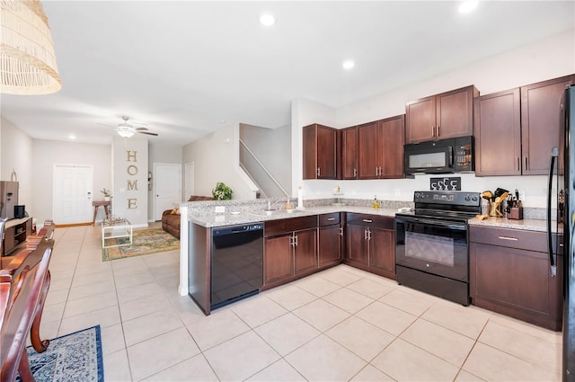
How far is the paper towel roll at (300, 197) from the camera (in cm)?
379.0
